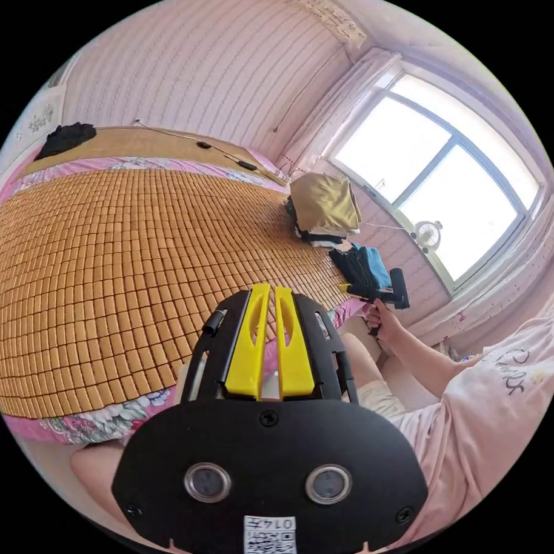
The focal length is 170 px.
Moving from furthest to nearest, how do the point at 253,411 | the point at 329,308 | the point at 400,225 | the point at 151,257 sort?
the point at 400,225
the point at 329,308
the point at 151,257
the point at 253,411

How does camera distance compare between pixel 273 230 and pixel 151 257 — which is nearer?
pixel 151 257

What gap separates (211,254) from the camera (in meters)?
0.614

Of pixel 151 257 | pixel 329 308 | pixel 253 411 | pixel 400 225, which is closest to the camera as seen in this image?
pixel 253 411

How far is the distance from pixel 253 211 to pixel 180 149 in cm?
102.4

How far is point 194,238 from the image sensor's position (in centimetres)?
62.0

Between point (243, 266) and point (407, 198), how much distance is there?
2.423 metres

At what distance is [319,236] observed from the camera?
108.9cm

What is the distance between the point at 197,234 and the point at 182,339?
0.427 meters

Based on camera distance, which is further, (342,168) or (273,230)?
(342,168)

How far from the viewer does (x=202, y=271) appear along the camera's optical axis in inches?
21.56

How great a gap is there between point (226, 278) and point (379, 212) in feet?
7.602

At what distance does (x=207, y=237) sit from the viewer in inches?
26.06

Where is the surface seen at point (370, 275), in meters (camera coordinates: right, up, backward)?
(0.627, 0.015, -1.053)

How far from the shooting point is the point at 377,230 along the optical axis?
207.6 cm

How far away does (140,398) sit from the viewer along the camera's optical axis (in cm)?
23.7

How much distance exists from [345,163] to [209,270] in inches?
111.70

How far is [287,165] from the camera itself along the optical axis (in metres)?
2.558

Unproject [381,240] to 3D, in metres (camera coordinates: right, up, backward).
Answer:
(1.425, 0.505, -2.055)

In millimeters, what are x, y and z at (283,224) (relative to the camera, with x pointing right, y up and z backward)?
(41, 342, -1087)

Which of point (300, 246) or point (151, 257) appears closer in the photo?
point (151, 257)

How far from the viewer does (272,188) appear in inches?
58.03

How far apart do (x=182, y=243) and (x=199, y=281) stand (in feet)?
0.603
